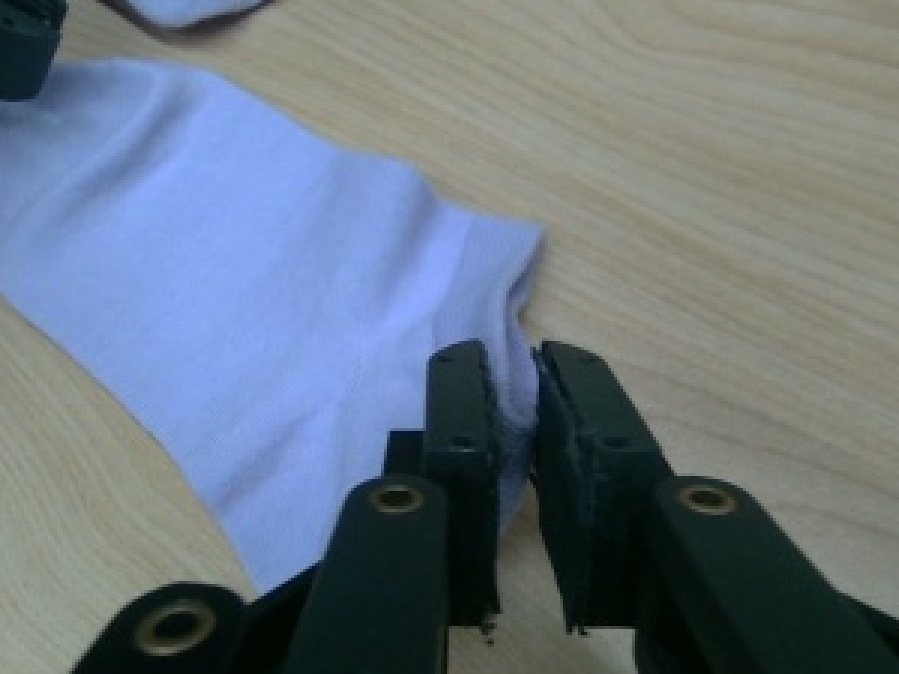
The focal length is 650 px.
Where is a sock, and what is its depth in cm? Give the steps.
Pixel: (241, 262)
Endpoints: (132, 416), (412, 172)
Apparent span = √((412 - 132)² + (416 - 172)²) = 371 px
Physical span ≈ 8.2 cm
Depth = focal length × physical span / apparent span = 650 × 8.2 / 371 = 14.4 cm
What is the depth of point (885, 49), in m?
0.162
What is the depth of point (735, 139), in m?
0.156
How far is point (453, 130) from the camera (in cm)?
16.9
